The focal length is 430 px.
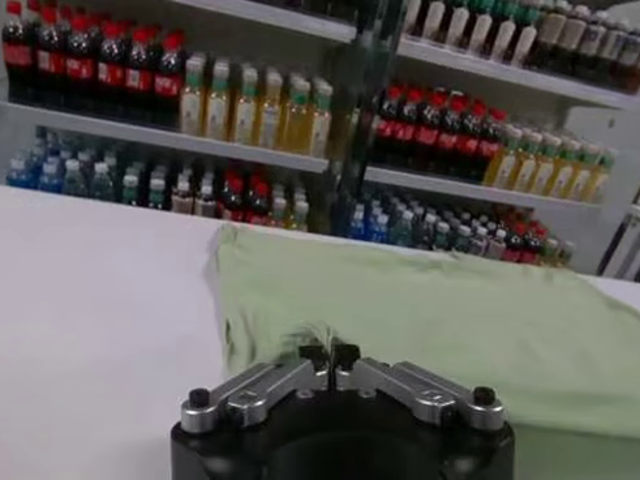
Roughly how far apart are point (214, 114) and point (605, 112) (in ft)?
4.67

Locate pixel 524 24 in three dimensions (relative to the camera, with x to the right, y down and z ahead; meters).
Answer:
(0.615, -0.649, 1.324)

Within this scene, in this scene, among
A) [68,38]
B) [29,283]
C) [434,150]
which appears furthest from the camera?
[434,150]

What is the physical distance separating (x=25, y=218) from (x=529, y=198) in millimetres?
1462

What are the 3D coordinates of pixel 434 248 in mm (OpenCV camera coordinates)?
(395, 30, 1508)

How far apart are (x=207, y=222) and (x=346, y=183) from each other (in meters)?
0.77

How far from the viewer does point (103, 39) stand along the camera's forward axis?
1.11m

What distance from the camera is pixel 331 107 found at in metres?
1.31

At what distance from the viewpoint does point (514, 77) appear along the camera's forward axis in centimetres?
134.3

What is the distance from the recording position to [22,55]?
106.8cm

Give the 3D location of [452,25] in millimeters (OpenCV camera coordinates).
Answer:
(387, -627, 1280)

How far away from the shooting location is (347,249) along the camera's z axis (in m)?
0.55

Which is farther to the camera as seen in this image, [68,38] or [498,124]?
[498,124]

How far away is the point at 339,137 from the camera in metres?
1.26

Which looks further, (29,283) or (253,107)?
(253,107)

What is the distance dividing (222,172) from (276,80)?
0.37 meters

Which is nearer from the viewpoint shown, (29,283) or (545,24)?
(29,283)

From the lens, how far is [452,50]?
1304mm

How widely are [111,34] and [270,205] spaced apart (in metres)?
0.64

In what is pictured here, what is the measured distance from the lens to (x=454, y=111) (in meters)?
1.37

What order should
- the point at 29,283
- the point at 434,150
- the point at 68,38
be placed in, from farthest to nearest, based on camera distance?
the point at 434,150 → the point at 68,38 → the point at 29,283

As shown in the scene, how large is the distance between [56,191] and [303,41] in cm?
91.2

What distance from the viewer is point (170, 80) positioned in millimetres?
1159
